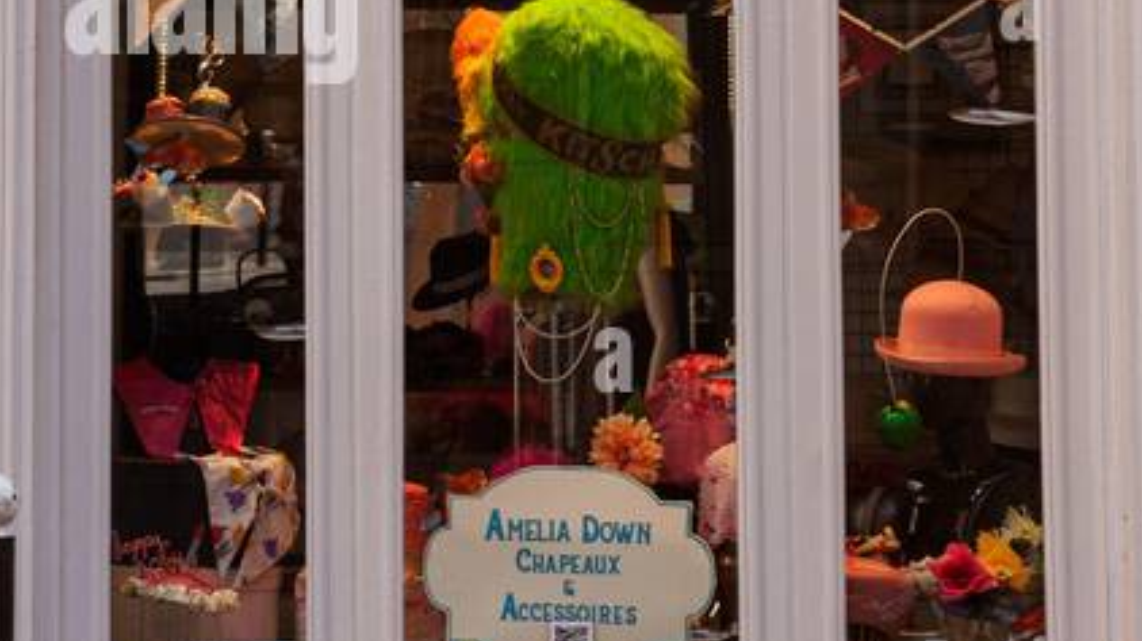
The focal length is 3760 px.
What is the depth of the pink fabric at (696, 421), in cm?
784.4
